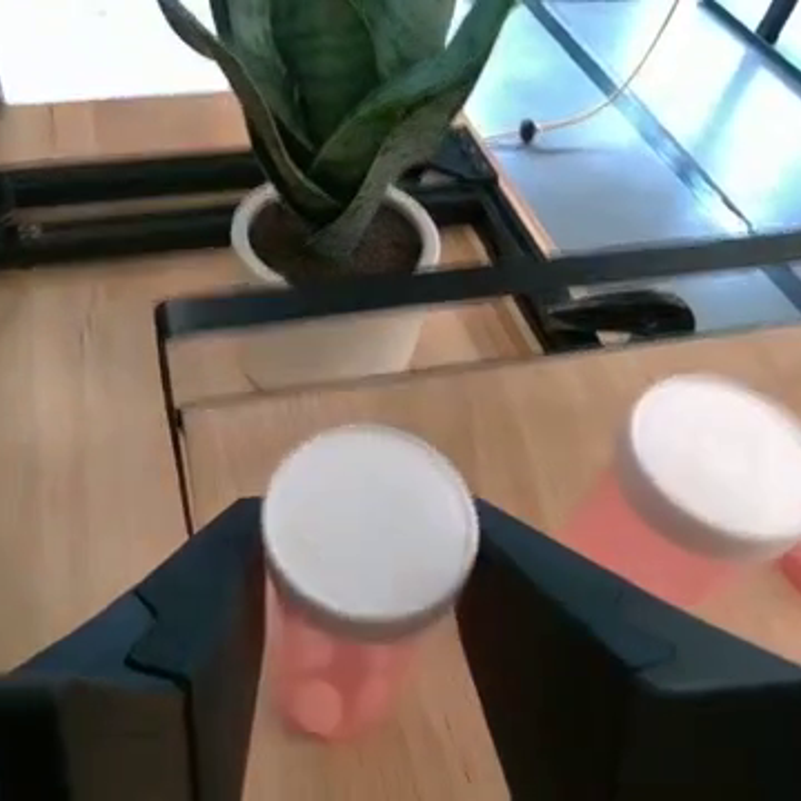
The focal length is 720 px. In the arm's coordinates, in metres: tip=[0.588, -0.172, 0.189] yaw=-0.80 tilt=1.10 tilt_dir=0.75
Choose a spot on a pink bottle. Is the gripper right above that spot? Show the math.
Pink bottle: at (370, 515)
Going straight down, the gripper lands at: (369, 524)
Gap right in the image ≈ -0.003 m
Gap up in the image ≈ -0.011 m
Image right, in the arm's axes = (cos(yaw), sin(yaw)) = (cos(-0.80), sin(-0.80)) = (0.697, -0.717)
Image up, in the arm's axes = (-sin(yaw), cos(yaw)) = (0.717, 0.697)
Move = gap right × image right + gap up × image up = -0.003 × (0.697, -0.717) + (-0.011) × (0.717, 0.697) = (-0.010, -0.006) m
Target = tip + move = (0.588, -0.172) + (-0.010, -0.006) = (0.578, -0.178) m
Distance to move = √((-0.010)² + (-0.006)²) = 0.012 m
Lined up (within 0.02 m)? 0.012 < 0.02, so yes
